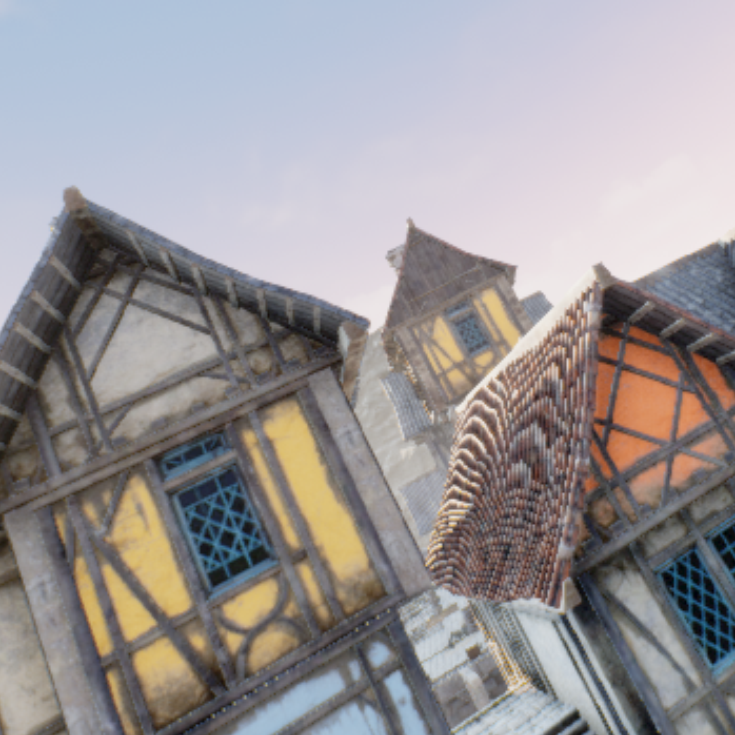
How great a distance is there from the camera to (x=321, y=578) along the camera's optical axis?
28.2ft

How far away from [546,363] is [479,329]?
40.3ft

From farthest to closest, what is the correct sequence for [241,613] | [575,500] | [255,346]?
[255,346] > [241,613] > [575,500]

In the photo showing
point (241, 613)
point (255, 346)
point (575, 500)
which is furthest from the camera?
point (255, 346)

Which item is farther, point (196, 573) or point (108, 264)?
point (108, 264)

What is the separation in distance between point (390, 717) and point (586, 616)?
2.53m

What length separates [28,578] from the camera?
8.47m

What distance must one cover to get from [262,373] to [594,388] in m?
4.22

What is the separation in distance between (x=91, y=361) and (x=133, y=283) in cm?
111

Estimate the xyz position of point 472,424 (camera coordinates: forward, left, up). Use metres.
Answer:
(14.46, -2.30, -1.14)

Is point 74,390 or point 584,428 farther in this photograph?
point 74,390

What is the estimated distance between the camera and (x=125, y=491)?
8.74 metres

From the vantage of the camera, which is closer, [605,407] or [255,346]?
[605,407]

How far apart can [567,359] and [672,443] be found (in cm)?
169

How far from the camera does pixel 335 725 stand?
821 cm

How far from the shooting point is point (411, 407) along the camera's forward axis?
2676 cm

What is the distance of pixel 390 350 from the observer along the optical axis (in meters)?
23.6

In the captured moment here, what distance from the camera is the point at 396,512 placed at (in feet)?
29.1

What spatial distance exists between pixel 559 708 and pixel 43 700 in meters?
6.75

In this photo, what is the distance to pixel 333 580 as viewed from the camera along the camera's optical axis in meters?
8.64

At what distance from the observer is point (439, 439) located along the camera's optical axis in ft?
85.3

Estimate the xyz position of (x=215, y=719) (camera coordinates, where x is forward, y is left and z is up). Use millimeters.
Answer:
(8119, 1543, -3675)

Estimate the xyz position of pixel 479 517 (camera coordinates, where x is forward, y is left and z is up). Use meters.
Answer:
(12.21, -2.03, -2.55)
